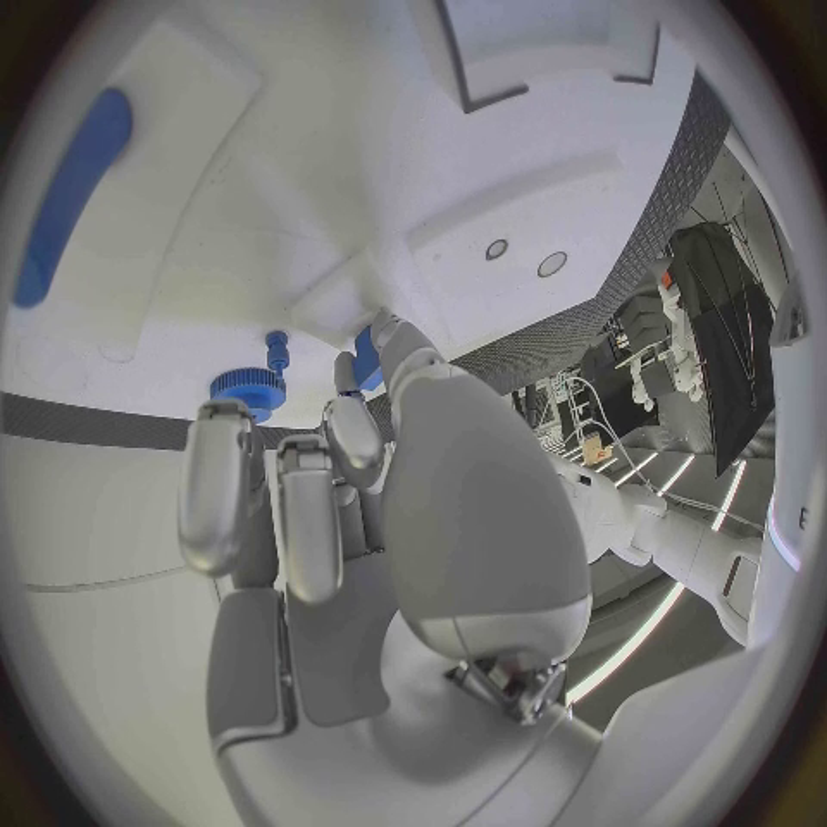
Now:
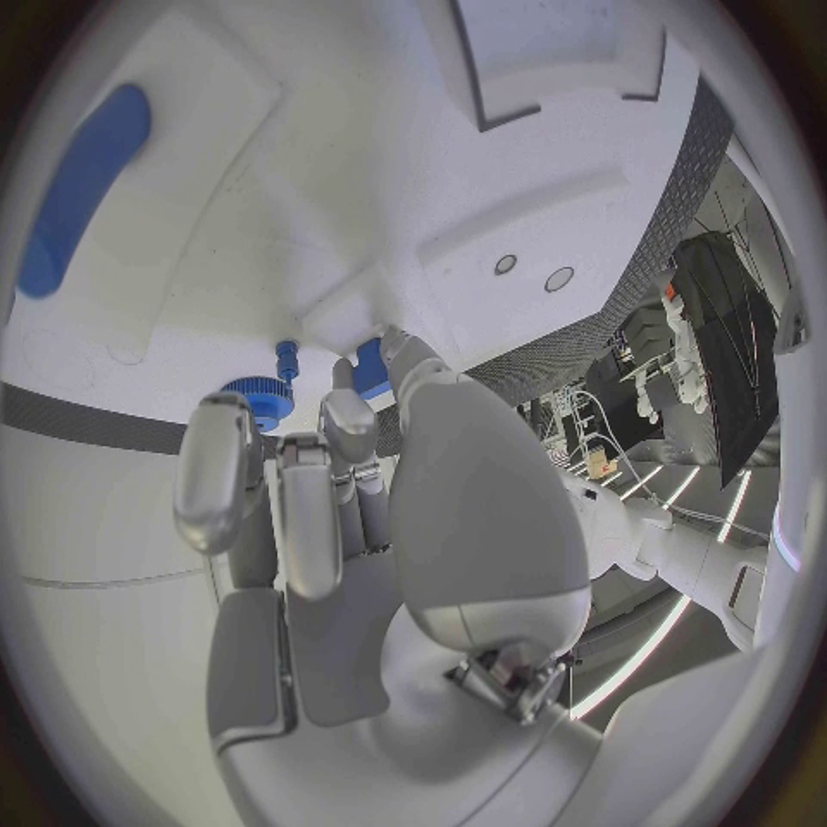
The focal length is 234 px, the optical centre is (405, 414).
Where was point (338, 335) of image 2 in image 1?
[328, 323]
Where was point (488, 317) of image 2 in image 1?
[480, 303]
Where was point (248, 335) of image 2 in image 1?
[238, 326]
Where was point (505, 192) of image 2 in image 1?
[495, 175]
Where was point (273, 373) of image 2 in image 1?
[263, 363]
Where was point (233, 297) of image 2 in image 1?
[221, 289]
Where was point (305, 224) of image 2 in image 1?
[291, 213]
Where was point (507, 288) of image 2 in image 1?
[499, 273]
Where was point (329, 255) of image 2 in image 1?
[317, 244]
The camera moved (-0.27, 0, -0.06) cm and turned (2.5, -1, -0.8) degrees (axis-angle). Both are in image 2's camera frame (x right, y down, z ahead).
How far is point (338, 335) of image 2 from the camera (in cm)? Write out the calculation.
Same point in image 1: (328, 323)
Lens distortion: too large to triangulate
Depth ~ 13.0 cm
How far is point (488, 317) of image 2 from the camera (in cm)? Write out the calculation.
Same point in image 1: (480, 303)
Lens distortion: too large to triangulate
Depth ~ 15.8 cm
